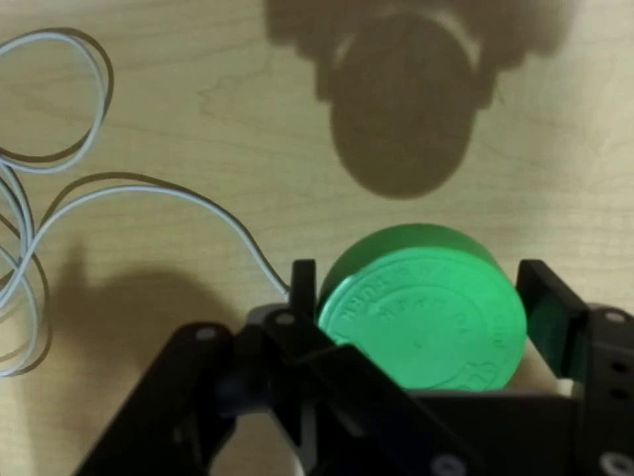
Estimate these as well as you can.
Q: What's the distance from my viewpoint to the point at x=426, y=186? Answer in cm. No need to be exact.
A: 25 centimetres
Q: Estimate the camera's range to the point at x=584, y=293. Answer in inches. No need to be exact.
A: 10 inches
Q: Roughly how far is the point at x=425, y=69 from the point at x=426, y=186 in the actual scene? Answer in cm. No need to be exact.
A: 6 centimetres
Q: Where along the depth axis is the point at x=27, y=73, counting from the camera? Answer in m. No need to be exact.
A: 0.26 metres
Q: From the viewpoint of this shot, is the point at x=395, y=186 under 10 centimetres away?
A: no
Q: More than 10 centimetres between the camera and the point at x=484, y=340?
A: yes
